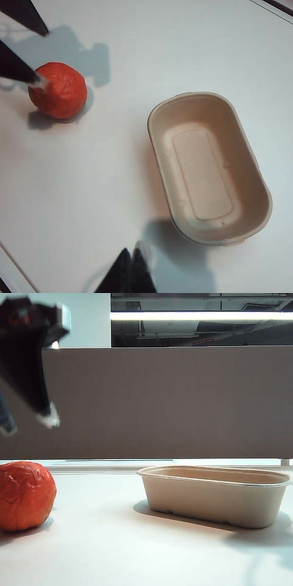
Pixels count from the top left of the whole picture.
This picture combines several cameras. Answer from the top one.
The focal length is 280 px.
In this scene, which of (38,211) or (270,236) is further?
(38,211)

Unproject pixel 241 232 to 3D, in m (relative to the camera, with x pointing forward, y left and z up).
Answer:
(0.296, -0.103, -0.092)

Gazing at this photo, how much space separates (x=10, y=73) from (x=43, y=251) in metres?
0.21

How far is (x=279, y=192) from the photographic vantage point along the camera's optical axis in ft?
1.15

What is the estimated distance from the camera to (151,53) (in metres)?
0.46

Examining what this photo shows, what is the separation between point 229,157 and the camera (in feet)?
1.19

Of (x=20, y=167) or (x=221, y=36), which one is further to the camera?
(x=221, y=36)

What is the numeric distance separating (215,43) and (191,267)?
0.35 m

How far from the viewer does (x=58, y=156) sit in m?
0.39

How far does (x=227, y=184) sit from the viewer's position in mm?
356

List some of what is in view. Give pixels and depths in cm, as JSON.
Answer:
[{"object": "orange", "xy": [59, 89], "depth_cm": 35.7}]

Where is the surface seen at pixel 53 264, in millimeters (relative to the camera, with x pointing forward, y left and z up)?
(334, 109, -139)

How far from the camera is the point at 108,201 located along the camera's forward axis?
361 mm

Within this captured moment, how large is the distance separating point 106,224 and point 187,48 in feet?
1.01

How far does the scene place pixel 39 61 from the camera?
467mm

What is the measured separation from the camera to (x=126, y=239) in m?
0.34

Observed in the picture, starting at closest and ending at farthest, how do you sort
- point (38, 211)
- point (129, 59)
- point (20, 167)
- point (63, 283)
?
point (63, 283) < point (38, 211) < point (20, 167) < point (129, 59)

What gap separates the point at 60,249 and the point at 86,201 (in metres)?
0.06
